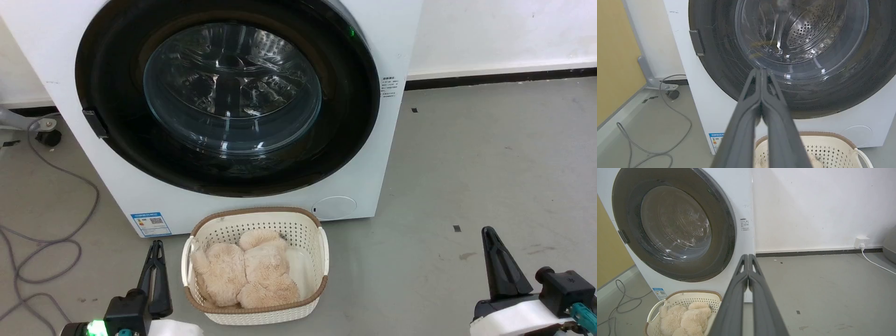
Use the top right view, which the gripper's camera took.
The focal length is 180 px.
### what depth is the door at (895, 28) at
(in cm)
32.4

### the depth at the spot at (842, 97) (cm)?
43.2

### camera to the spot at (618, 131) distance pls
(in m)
0.936

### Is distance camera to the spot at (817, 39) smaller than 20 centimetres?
no

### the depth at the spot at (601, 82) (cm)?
85.4

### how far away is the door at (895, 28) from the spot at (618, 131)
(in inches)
46.2

